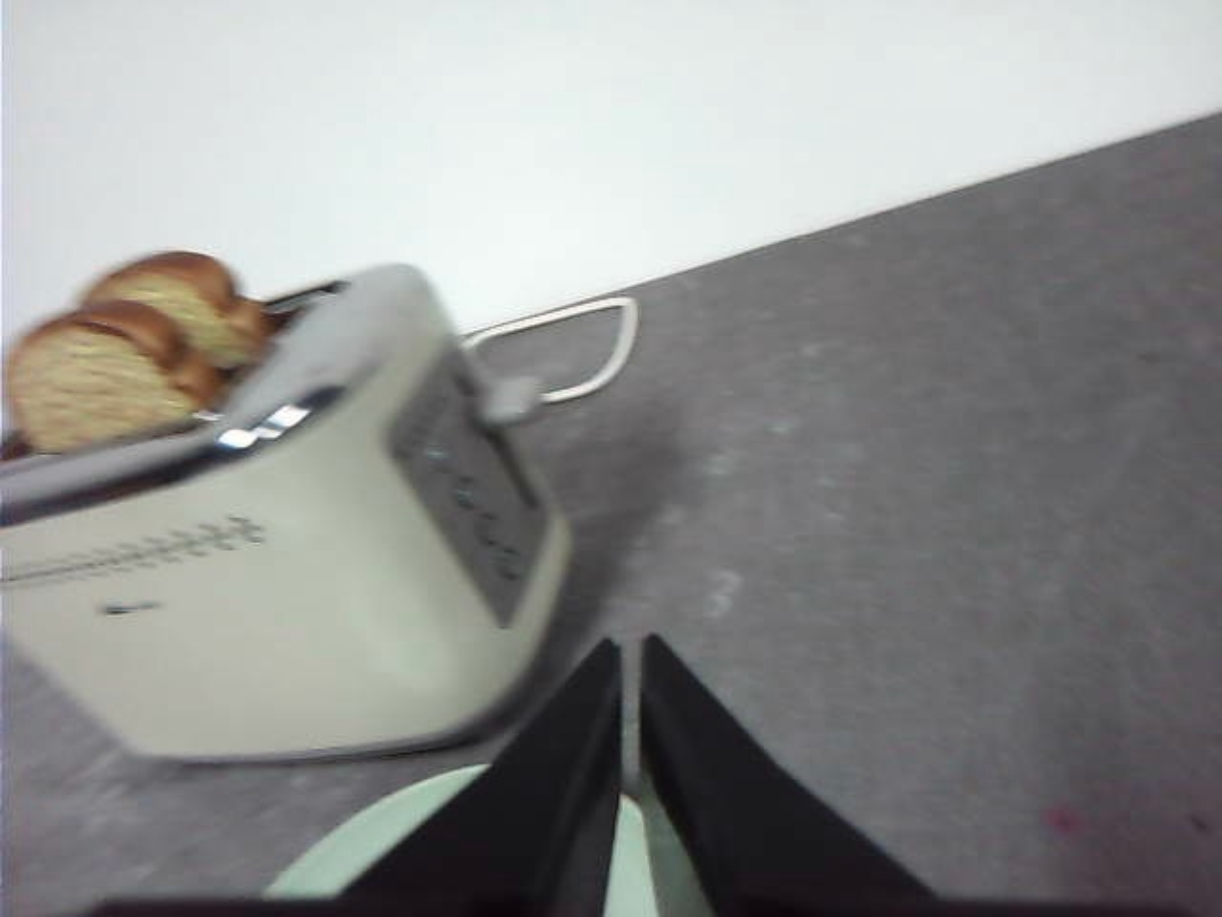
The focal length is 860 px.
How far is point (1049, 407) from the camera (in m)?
0.438
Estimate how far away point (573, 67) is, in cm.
67.3
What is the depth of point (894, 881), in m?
0.067
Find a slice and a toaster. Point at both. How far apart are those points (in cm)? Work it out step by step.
Slice: pixel (107, 371), depth: about 34.6 cm
Toaster: pixel (316, 568), depth: about 32.6 cm
Difference in the image plane: about 11.8 cm
Depth difference = 34.6 - 32.6 = 2.0 cm
Distance = sqrt(difference in the image plane^2 + depth difference^2) = sqrt(11.8^2 + 2.0^2) = 12.0 cm
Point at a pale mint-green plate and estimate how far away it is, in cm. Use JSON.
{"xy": [375, 830], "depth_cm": 34.5}
